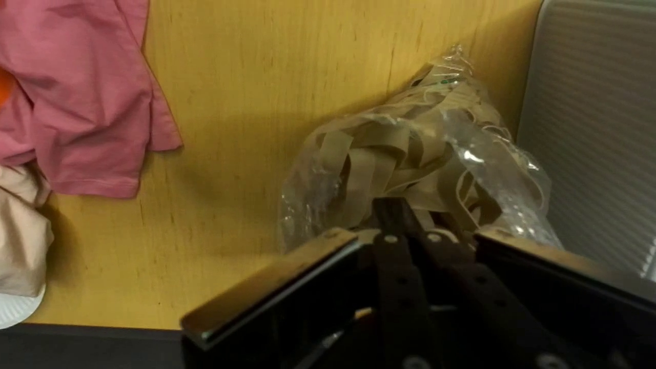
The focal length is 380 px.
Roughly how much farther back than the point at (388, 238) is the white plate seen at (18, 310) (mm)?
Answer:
That's about 312 millimeters.
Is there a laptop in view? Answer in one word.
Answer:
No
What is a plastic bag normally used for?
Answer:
It is used for holding or carrying things.
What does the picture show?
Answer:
A gripper is over a clear plastic bag of beige bands on a wooden surface, with pink and pale cloth to the left and a grey ridged object to the right.
